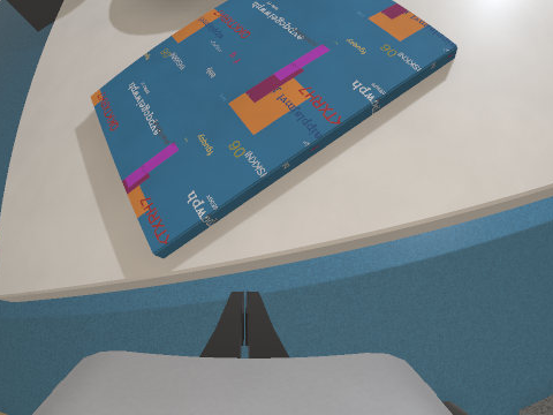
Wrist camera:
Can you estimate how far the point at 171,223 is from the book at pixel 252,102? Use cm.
9.3 centimeters
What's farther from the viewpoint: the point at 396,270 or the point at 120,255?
the point at 396,270
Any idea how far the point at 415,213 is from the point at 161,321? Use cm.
111.2 centimeters
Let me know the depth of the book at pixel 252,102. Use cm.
20.9 centimeters
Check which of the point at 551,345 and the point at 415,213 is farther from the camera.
the point at 551,345
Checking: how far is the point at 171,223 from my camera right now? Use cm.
19.1 centimeters
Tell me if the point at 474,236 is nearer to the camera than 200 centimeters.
yep
